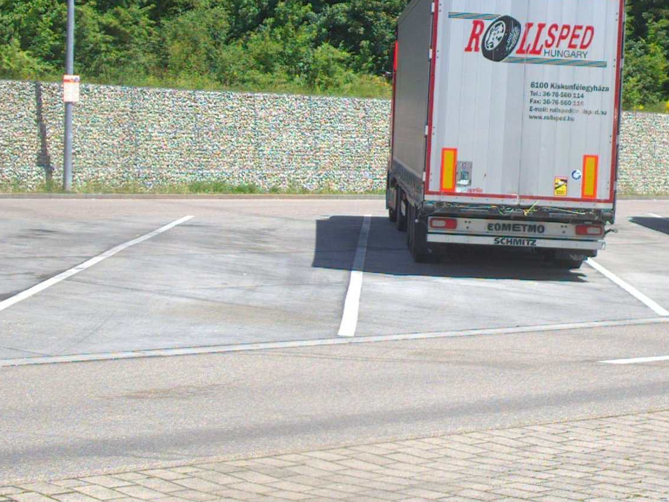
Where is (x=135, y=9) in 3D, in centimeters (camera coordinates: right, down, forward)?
(-515, -619, 5282)

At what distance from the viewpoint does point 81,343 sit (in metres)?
17.6

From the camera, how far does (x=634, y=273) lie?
2860 centimetres

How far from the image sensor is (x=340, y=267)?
27458 millimetres

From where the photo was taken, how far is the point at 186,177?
2003 inches

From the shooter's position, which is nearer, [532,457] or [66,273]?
[532,457]

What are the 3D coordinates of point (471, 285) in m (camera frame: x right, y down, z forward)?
(1.71, 0.43, 25.36)

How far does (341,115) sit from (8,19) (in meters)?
9.59

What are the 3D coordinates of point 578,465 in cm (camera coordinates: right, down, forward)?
(116, 102, 971)

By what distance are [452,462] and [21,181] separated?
38721 mm

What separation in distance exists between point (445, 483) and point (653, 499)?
3.15 feet

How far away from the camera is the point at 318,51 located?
57.5m

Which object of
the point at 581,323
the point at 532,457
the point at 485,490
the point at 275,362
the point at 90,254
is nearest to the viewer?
the point at 485,490

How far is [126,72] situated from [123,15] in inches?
73.4

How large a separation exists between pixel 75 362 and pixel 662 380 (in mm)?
4723

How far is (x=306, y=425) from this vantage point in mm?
11949

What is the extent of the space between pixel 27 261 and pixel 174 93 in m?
25.0

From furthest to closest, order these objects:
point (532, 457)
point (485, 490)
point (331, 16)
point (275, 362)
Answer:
point (331, 16)
point (275, 362)
point (532, 457)
point (485, 490)

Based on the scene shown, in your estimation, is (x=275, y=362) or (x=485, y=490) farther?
(x=275, y=362)

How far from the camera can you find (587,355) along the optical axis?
678 inches

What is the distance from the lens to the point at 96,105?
1947 inches

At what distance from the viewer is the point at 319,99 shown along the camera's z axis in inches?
2142

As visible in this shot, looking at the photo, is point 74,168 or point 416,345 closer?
point 416,345
